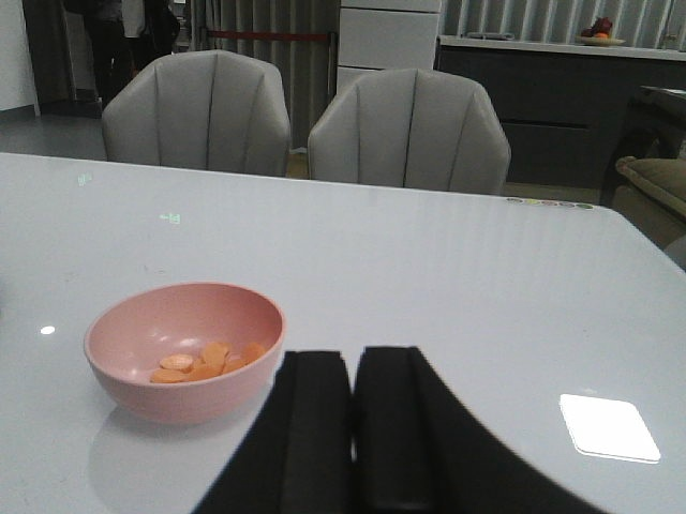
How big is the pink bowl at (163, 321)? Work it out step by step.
Actual span ≈ 12.1 cm
Edge pixels: (86, 353), (278, 353)
Span in the image = 278 - 86 = 192 px
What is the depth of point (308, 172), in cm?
127.4
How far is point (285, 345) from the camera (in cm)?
45.4
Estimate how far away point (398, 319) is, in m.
0.51
